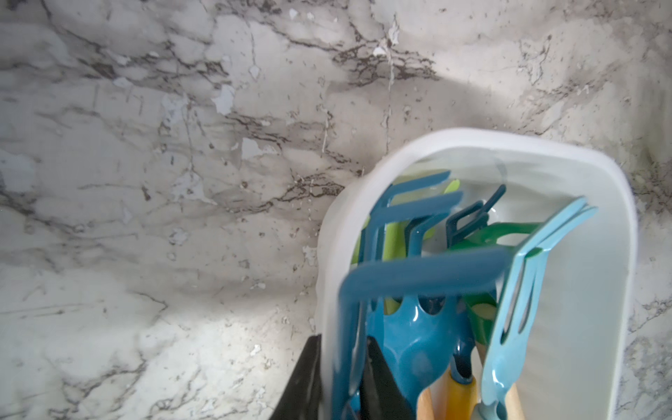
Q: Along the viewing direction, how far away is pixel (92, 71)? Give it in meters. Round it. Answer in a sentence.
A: The camera is separated from pixel (92, 71) by 0.10 m.
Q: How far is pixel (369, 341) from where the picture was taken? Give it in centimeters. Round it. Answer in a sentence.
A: From where the picture was taken, pixel (369, 341) is about 9 cm away.
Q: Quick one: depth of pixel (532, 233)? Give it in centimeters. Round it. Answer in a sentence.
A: From the viewpoint of this photo, pixel (532, 233) is 11 cm away.
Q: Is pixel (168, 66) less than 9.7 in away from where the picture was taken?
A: yes
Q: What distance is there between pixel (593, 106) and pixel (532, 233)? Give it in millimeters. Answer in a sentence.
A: Going straight from pixel (593, 106) to pixel (532, 233) covers 180 mm.
